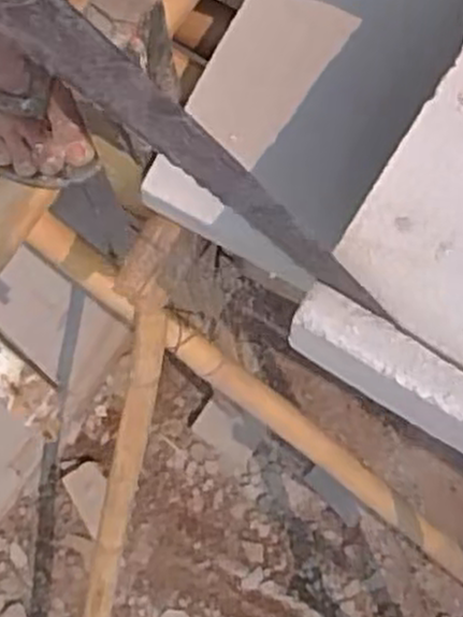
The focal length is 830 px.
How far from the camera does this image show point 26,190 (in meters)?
0.704

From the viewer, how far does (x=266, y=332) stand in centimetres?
291.2

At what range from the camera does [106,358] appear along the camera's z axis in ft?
9.428

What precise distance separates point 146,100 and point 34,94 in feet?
1.309

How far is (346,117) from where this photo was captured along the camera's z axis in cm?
66.2

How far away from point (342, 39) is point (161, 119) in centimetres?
41.1

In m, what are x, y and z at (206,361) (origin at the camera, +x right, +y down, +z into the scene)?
(-0.039, 0.082, 1.378)

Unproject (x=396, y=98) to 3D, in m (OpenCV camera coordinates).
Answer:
(0.137, -0.173, 0.661)

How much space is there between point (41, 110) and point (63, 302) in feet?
5.247

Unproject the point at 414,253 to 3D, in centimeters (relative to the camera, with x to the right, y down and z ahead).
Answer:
(8.7, -2.7, 39.2)

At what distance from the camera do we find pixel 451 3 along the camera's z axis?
2.197ft

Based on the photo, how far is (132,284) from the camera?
734mm

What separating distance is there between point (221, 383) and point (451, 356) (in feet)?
3.406

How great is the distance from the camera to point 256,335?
9.648 ft

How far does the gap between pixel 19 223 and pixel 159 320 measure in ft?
1.905

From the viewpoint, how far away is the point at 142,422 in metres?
1.424

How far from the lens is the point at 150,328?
127.4 cm

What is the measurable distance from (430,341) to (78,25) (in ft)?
0.699
